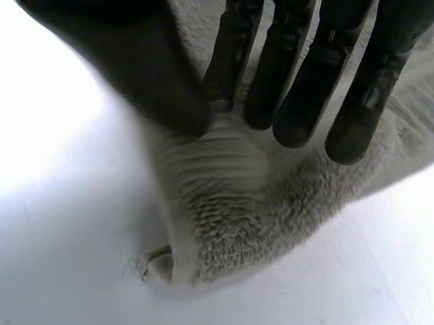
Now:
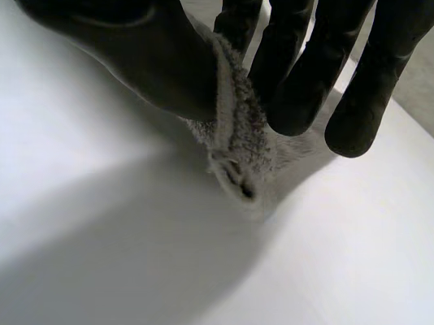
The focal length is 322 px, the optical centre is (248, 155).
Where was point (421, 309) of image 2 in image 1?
out of view
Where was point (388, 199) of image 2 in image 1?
out of view
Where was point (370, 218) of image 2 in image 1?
out of view
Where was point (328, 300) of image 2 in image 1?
out of view
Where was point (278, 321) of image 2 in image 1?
out of view
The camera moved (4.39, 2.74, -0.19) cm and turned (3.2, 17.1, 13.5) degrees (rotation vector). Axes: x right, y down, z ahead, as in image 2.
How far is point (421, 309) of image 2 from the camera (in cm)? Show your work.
In image 1: out of view, so can't triangulate
Depth ~ 24.3 cm
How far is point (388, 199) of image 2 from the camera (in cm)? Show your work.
In image 1: out of view, so can't triangulate
Depth ~ 32.6 cm
